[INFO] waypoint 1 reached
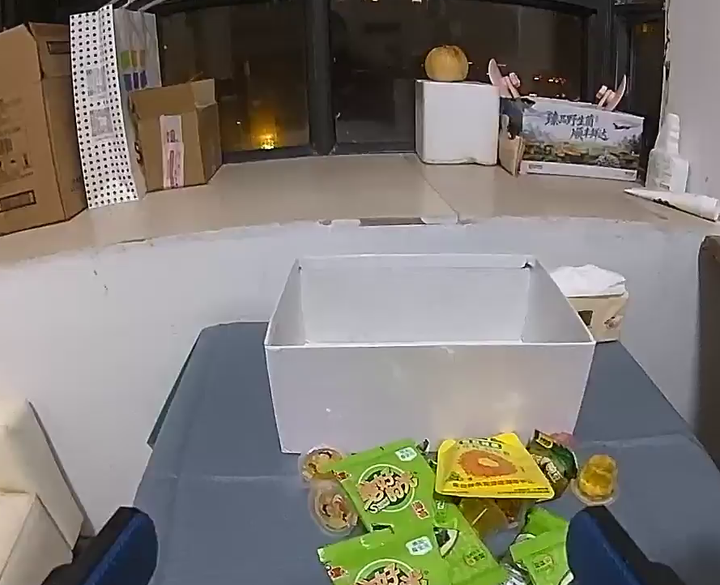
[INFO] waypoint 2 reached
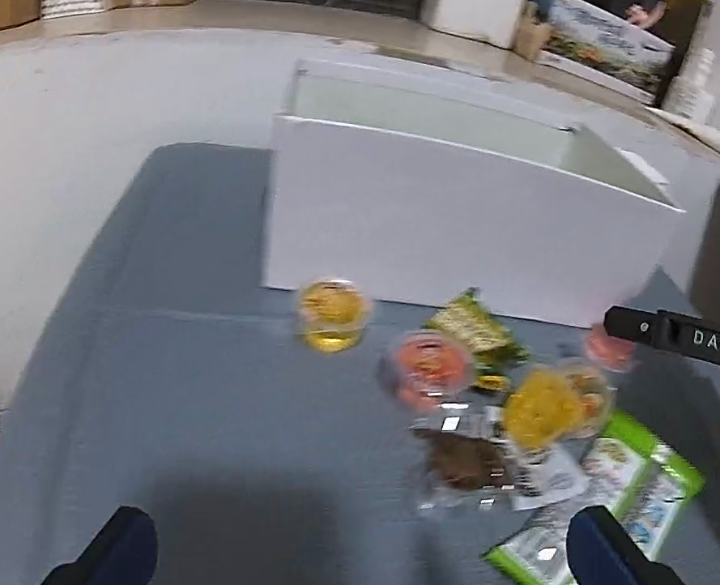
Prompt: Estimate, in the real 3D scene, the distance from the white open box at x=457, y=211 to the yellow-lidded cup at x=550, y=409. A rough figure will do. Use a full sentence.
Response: The distance from the white open box at x=457, y=211 to the yellow-lidded cup at x=550, y=409 is 131 millimeters.

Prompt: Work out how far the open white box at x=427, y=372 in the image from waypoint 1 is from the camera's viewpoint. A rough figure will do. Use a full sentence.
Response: The open white box at x=427, y=372 in the image from waypoint 1 appears at a camera distance of 411 millimeters.

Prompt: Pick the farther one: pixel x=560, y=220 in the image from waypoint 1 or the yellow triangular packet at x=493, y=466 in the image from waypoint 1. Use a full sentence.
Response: Of pixel x=560, y=220 in the image from waypoint 1 and the yellow triangular packet at x=493, y=466 in the image from waypoint 1, the one with the larger depth is pixel x=560, y=220 in the image from waypoint 1.

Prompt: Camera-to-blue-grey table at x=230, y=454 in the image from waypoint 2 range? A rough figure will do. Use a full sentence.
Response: The estimated depth of the blue-grey table at x=230, y=454 in the image from waypoint 2 from the camera is 223 millimeters.

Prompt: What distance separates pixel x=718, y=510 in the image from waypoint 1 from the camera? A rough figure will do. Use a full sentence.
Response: Pixel x=718, y=510 in the image from waypoint 1 lies at roughly 344 millimeters from the camera.

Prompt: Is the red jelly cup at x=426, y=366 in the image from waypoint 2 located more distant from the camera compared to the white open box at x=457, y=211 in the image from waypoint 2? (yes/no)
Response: No

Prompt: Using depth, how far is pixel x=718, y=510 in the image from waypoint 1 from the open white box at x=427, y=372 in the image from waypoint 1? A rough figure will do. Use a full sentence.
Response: The real-world distance between pixel x=718, y=510 in the image from waypoint 1 and the open white box at x=427, y=372 in the image from waypoint 1 is approximately 316 millimeters.

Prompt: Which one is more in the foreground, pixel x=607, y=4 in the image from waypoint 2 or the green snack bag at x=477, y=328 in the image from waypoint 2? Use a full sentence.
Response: Of pixel x=607, y=4 in the image from waypoint 2 and the green snack bag at x=477, y=328 in the image from waypoint 2, nearest the camera position is the green snack bag at x=477, y=328 in the image from waypoint 2.

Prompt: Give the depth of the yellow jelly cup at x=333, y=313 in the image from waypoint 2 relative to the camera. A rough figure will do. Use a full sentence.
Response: The yellow jelly cup at x=333, y=313 in the image from waypoint 2 appears at a camera distance of 276 millimeters.

